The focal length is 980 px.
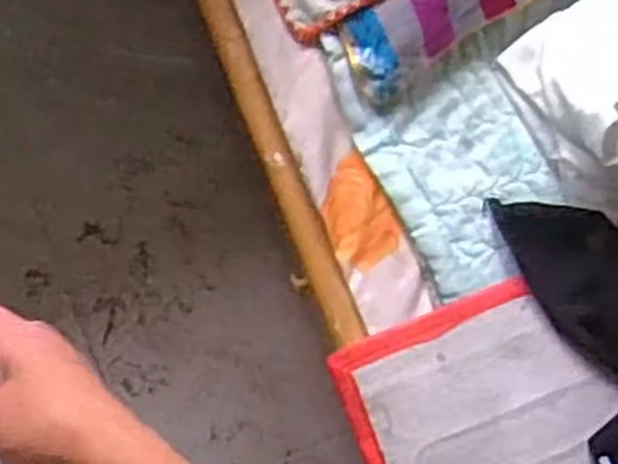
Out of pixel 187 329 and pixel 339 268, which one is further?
pixel 187 329

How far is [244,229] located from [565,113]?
1.675ft

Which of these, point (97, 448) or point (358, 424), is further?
point (358, 424)

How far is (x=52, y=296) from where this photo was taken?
4.187ft

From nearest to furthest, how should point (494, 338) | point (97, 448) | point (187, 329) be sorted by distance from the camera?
1. point (97, 448)
2. point (494, 338)
3. point (187, 329)

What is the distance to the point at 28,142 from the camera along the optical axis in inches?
50.64

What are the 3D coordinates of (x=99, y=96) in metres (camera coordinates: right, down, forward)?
(-0.266, -0.168, 1.283)

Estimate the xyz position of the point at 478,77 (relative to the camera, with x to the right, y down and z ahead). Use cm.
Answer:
(16.0, -14.3, 94.1)

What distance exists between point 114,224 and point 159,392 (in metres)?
0.226

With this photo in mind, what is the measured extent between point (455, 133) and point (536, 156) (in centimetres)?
8.0

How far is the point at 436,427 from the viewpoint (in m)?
0.889

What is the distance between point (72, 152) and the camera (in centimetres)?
128.8

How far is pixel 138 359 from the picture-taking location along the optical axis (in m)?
1.276

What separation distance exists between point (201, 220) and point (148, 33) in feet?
0.789

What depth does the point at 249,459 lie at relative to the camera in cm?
125.8

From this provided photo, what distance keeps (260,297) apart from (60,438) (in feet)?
2.808

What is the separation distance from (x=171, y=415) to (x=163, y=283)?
0.566 ft

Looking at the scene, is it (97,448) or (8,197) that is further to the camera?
(8,197)

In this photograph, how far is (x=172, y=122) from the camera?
1280 mm

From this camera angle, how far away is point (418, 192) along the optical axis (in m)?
0.910

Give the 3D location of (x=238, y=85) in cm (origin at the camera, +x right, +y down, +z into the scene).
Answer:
(-6.7, -13.6, 95.5)

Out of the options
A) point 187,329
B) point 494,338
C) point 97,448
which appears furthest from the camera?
point 187,329

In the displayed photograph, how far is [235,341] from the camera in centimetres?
126.7
